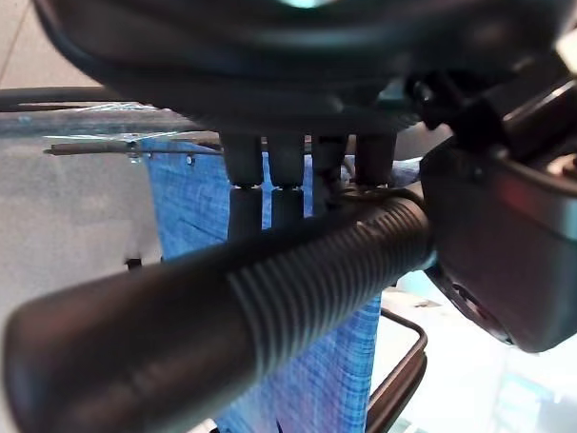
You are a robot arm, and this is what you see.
In this image, the depth of the spot at pixel (409, 107) is roughly 2.5 inches.
The picture puts the spot at pixel (360, 100) at a depth of 2.3 inches.
The distance separating the spot at pixel (332, 201) and the spot at pixel (360, 100) is roughly 2.0 inches.
Of the spot at pixel (332, 201) and the spot at pixel (425, 114), the camera is closer to the spot at pixel (425, 114).
